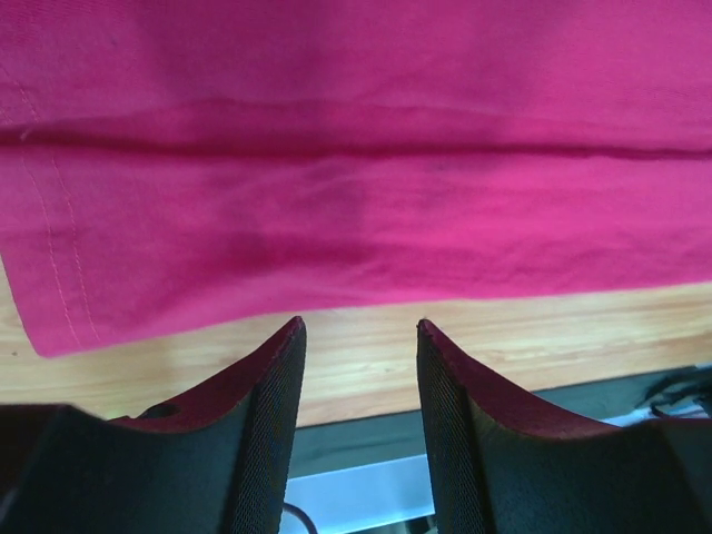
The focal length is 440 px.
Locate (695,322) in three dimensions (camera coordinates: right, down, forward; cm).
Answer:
(25.9, 4.0, 33.4)

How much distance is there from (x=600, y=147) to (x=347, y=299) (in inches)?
4.61

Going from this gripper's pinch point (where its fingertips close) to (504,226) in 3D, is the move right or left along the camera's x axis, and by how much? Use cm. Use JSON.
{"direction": "right", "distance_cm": 6.1}

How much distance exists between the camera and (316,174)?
144 millimetres

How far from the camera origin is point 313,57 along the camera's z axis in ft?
0.38

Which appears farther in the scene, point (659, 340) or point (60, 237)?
point (659, 340)

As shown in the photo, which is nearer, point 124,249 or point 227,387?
point 227,387

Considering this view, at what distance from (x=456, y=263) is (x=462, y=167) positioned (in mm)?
51

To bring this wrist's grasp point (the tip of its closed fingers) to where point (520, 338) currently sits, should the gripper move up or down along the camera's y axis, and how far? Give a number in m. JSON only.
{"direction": "down", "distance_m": 0.025}

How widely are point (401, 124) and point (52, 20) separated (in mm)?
92

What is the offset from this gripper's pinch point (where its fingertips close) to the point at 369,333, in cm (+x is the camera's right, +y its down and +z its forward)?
(0.5, 1.4, 9.1)

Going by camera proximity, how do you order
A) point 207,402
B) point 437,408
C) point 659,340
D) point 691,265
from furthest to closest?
point 659,340, point 691,265, point 437,408, point 207,402

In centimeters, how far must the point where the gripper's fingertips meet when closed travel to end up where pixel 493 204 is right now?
7.5

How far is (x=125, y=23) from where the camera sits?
10.0 centimetres

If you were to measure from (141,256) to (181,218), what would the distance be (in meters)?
0.02

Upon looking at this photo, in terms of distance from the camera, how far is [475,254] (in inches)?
7.60

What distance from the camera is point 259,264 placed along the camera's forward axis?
0.540 ft

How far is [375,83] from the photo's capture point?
125mm

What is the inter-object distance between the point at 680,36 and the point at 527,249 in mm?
94

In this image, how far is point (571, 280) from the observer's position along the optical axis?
216 mm

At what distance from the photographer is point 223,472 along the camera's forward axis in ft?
0.20

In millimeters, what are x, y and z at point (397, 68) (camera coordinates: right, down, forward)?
(10, -57, 123)

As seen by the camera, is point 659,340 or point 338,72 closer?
point 338,72

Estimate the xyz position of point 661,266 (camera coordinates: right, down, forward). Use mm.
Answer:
(159, -2, 229)

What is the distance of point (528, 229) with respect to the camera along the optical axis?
19.0cm

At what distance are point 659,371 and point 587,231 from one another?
307mm

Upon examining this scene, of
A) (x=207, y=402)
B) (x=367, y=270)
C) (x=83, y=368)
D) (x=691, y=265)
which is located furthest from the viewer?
(x=691, y=265)
